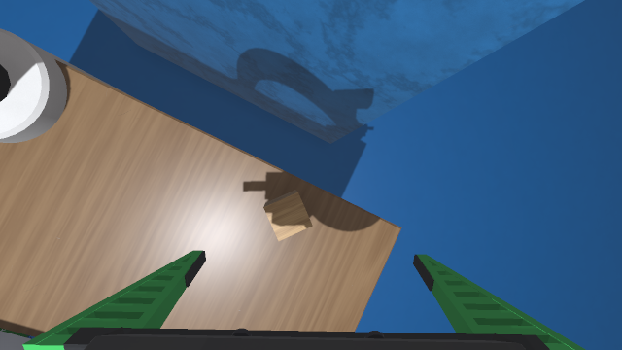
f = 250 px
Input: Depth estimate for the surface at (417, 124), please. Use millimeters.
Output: 1155 millimeters
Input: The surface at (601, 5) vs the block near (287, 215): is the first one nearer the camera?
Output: no
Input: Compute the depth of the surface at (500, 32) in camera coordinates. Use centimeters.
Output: 24.5 centimeters
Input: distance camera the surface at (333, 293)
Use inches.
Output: 9.8 inches
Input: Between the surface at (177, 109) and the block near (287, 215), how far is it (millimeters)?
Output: 1009 millimeters
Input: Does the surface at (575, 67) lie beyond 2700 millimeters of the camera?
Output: no
